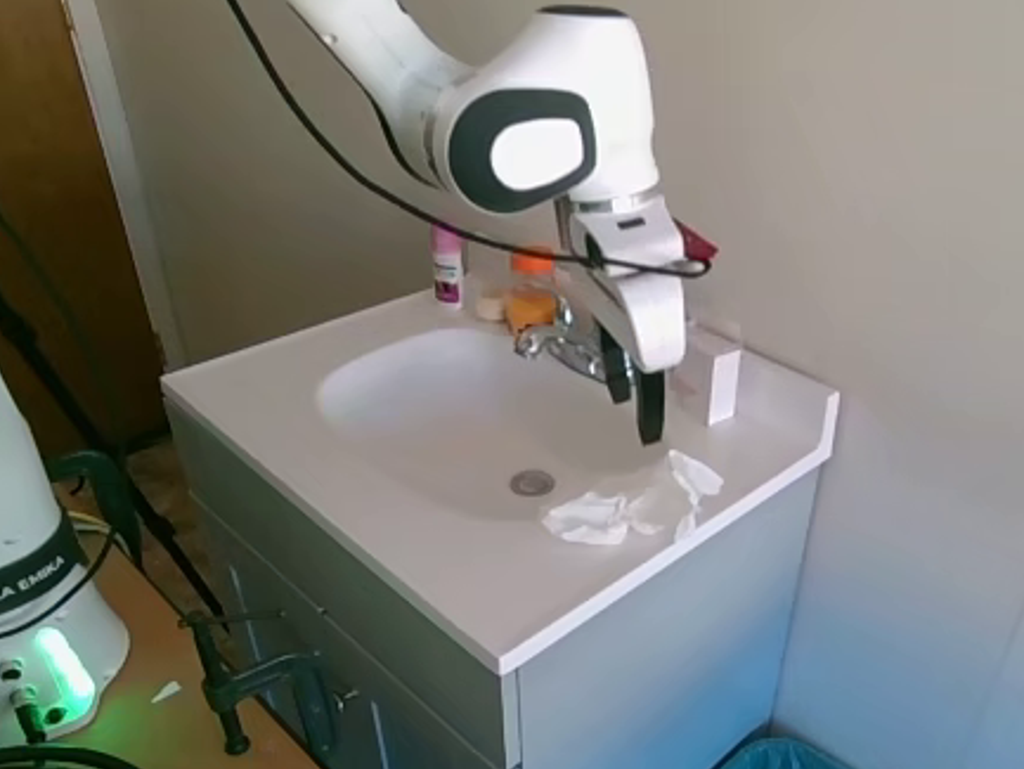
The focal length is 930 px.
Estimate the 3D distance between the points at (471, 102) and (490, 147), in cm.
3.2
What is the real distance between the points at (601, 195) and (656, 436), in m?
0.216
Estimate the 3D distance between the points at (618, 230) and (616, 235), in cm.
0.6
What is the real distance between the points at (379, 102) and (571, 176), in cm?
17.4
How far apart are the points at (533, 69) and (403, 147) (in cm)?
13.8
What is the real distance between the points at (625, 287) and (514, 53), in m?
0.180
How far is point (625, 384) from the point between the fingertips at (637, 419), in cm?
4.4
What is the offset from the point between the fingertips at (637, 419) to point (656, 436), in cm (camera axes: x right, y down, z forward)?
1.6, 1.8, -4.1
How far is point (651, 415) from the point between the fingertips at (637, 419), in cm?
6.0
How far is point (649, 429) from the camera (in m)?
0.814
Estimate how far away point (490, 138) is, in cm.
63.2
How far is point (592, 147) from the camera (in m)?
0.671
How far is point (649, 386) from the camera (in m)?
0.783
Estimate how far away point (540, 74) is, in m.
0.648
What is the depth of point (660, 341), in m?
0.718
